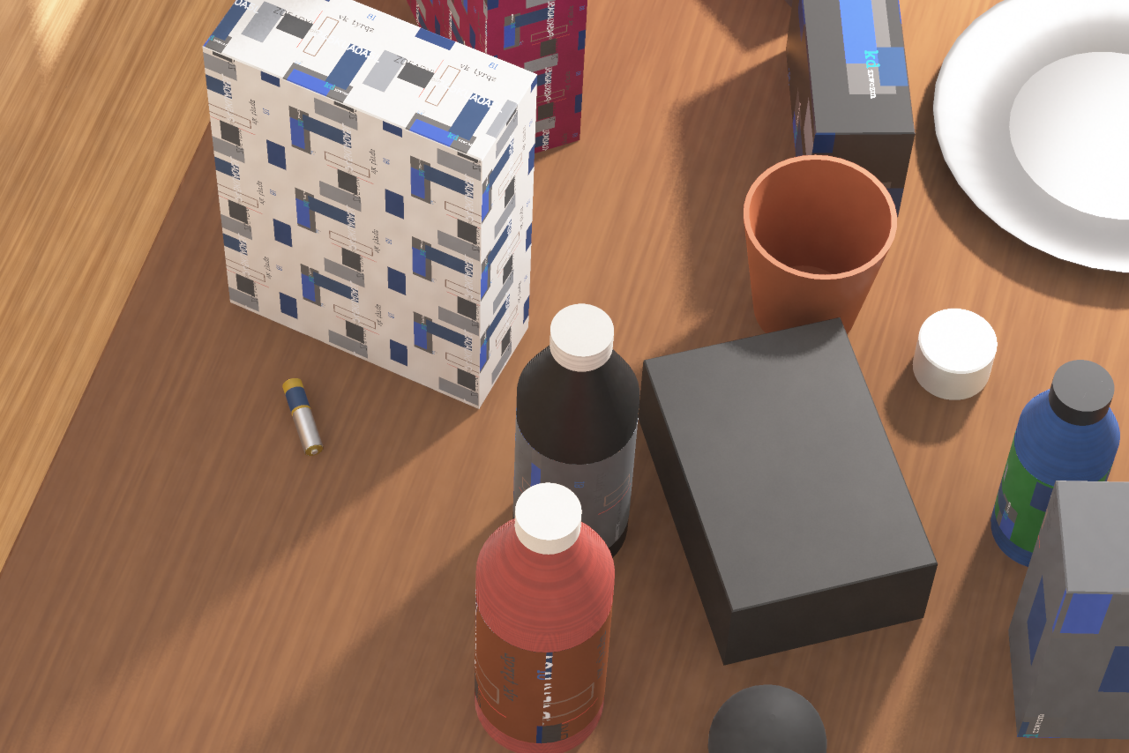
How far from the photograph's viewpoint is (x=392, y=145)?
4.828ft

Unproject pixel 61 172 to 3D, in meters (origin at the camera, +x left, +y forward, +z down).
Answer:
(0.326, 1.986, -0.132)

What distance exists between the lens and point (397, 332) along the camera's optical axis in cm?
160.6

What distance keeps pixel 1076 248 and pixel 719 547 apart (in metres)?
0.302

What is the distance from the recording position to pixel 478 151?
57.05 inches

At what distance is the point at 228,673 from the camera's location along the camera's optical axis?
1.540m

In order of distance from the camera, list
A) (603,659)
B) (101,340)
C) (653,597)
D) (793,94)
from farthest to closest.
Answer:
1. (101,340)
2. (793,94)
3. (653,597)
4. (603,659)

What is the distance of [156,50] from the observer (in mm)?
2121

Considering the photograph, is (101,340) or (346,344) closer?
(346,344)

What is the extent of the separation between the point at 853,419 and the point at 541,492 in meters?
0.240

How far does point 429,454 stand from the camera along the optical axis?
1614mm

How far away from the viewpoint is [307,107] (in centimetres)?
147.9

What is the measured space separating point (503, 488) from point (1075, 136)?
0.400 m

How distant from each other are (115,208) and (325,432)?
555mm

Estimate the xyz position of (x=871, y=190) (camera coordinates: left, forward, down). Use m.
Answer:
(-0.162, 1.620, -0.099)

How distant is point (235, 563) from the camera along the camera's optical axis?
1.574 m
